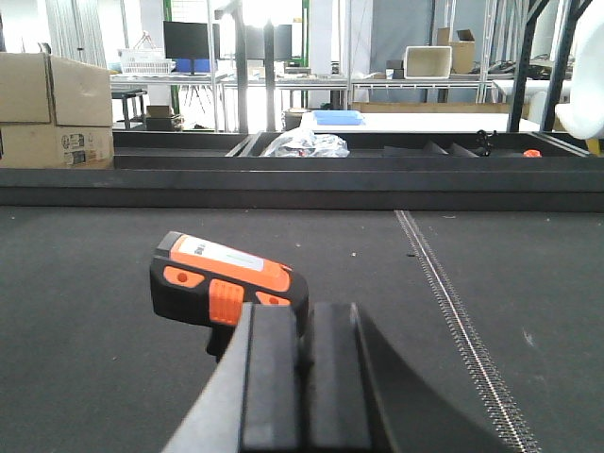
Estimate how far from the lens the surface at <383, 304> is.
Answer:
598 mm.
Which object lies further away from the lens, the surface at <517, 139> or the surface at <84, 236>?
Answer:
The surface at <517, 139>.
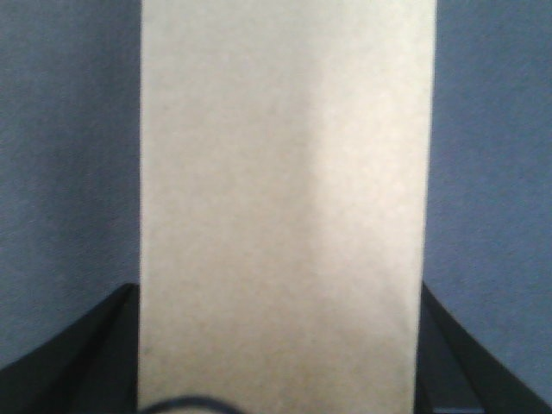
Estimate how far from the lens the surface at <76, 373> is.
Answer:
75 mm.
